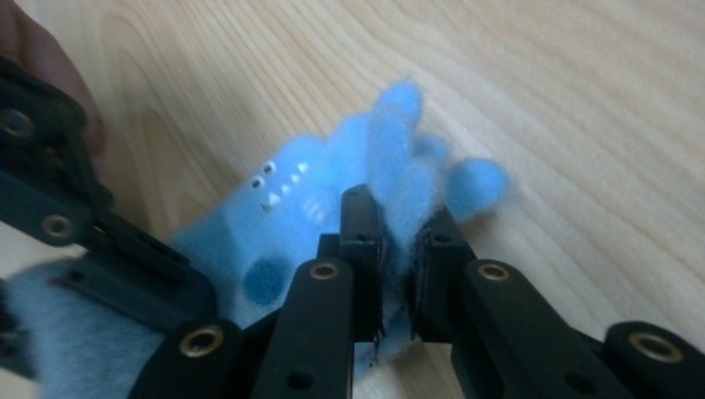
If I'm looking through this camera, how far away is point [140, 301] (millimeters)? 78 millimeters.
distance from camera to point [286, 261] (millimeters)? The camera is 114 millimeters from point [286, 261].
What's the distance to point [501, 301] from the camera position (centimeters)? The camera is 6.1 centimeters from point [501, 301].
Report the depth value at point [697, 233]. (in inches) It's about 4.3 inches away.
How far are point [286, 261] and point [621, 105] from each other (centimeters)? 12.9 centimeters
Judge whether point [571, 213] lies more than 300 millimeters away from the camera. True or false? False
